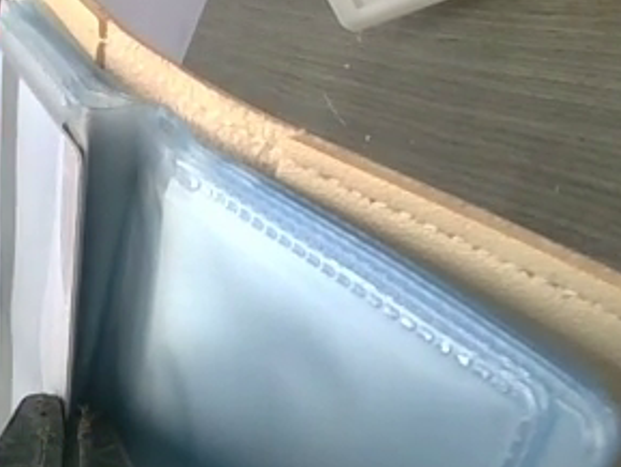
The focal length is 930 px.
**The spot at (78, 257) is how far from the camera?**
The spot at (78, 257) has a depth from the camera of 126 millimetres.

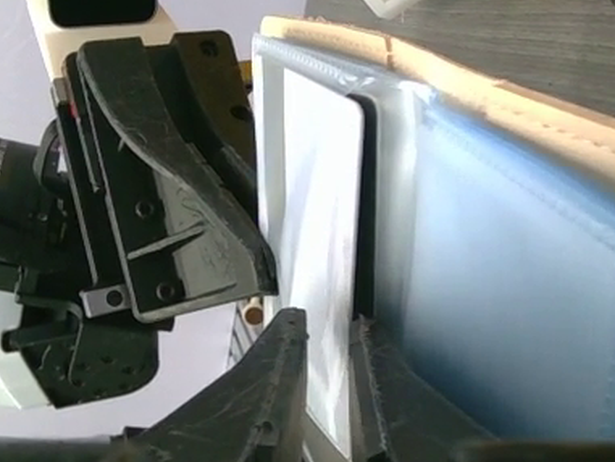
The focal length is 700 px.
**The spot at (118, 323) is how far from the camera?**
The spot at (118, 323) has a depth from the camera of 351 millimetres.

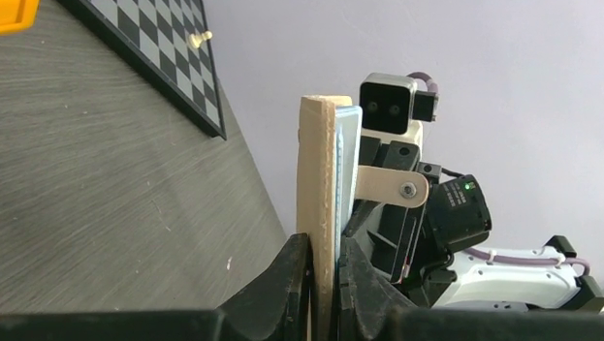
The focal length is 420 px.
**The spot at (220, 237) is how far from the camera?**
The spot at (220, 237) has a depth from the camera of 553 millimetres.

